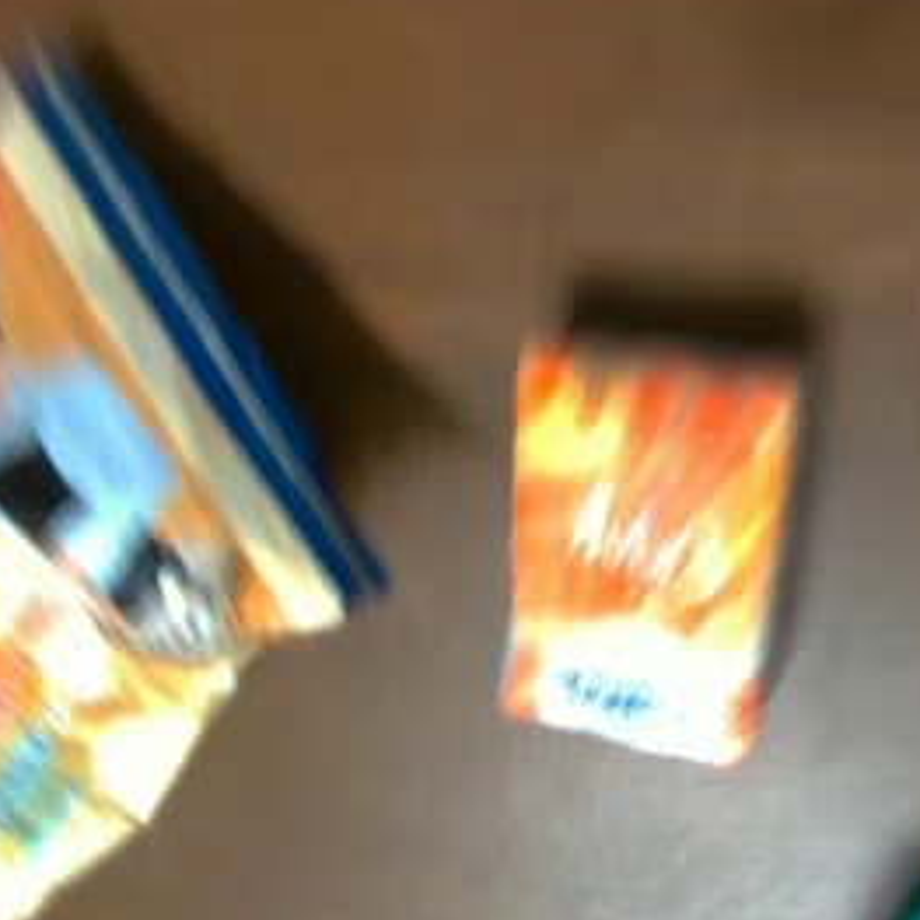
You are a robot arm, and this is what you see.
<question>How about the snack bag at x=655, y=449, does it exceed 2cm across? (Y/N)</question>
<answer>Y</answer>
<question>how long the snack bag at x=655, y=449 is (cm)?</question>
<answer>7.4cm</answer>
